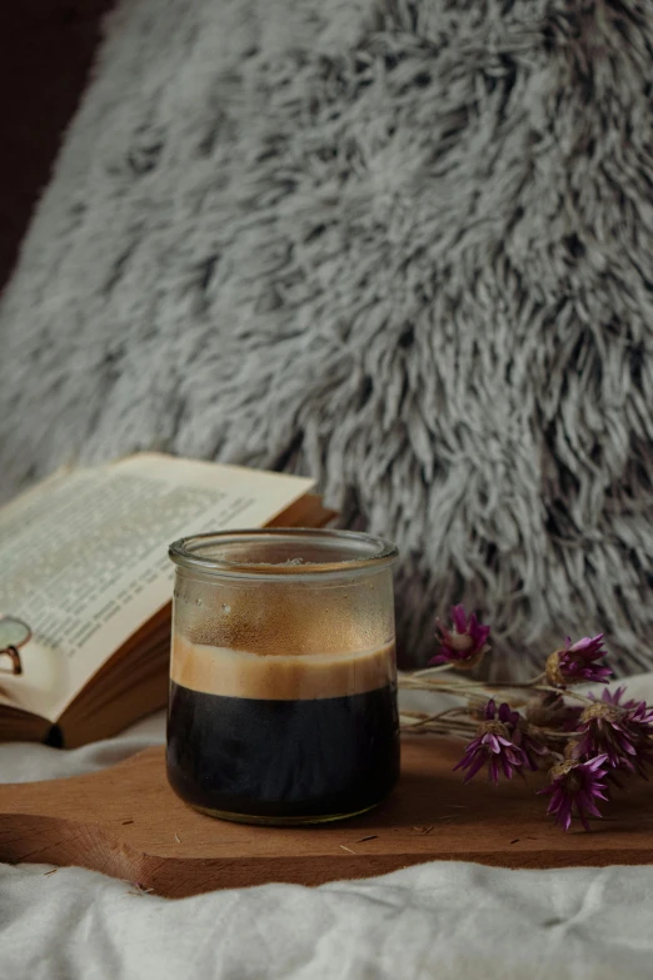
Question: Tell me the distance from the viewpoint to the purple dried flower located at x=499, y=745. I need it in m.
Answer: Relative to the camera, the purple dried flower located at x=499, y=745 sits at a depth of 0.502 m.

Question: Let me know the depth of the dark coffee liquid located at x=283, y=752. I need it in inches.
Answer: Relative to the camera, the dark coffee liquid located at x=283, y=752 sits at a depth of 19.0 in.

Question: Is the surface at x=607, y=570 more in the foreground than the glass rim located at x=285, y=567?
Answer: no

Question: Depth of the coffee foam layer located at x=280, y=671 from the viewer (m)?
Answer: The coffee foam layer located at x=280, y=671 sits 0.483 m from the camera.

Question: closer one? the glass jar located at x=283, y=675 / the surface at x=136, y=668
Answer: Comparing the glass jar located at x=283, y=675 with the surface at x=136, y=668, the nearer to the camera is the glass jar located at x=283, y=675.

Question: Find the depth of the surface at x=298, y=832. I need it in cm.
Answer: The distance from the camera to the surface at x=298, y=832 is 48.3 cm.

